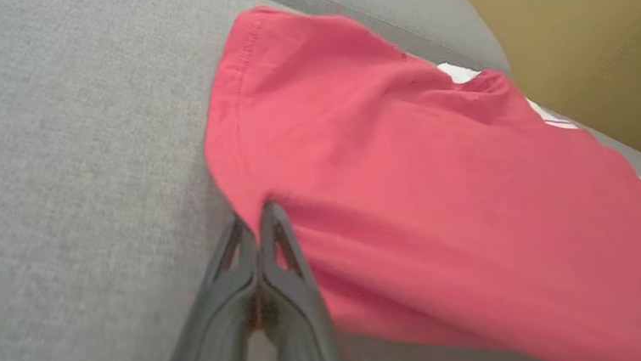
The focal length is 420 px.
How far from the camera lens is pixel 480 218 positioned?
247 mm

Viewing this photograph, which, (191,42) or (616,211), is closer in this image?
(191,42)

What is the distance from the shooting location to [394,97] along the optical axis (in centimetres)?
29.2

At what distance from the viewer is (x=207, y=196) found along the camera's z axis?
18.6 centimetres

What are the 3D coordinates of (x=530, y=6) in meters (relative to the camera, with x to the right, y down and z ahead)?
(0.374, -0.315, 0.800)

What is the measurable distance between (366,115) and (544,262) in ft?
0.423

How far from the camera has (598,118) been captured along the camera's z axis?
723 mm

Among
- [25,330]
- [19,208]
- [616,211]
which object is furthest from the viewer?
[616,211]

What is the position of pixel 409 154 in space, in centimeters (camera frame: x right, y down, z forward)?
(5.1, -1.5, 25.3)

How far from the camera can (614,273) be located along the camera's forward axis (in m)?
0.279

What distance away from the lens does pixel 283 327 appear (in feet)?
0.237

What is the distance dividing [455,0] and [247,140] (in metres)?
0.707

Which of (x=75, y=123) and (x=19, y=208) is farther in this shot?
(x=75, y=123)

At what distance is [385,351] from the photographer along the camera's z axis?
18.2cm

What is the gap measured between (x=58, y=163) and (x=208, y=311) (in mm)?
133

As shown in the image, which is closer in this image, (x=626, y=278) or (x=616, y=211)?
(x=626, y=278)

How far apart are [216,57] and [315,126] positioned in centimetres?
9.1

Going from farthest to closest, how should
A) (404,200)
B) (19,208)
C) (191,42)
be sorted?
(191,42), (404,200), (19,208)

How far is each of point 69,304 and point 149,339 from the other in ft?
0.100

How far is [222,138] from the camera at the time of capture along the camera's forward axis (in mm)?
198

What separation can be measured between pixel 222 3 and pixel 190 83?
0.132 m

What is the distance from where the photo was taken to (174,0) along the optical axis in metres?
0.299

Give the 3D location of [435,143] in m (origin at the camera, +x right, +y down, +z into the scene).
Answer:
(0.071, -0.024, 0.275)
